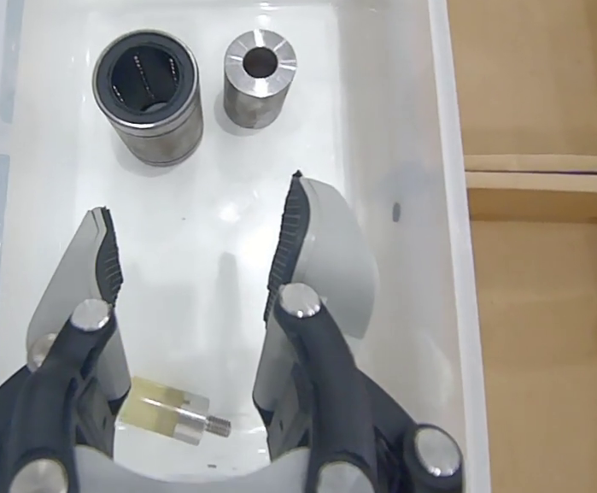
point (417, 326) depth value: 8 inches
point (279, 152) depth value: 10 inches
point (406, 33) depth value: 8 inches
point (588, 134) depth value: 11 inches
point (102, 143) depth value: 9 inches
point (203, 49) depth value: 10 inches
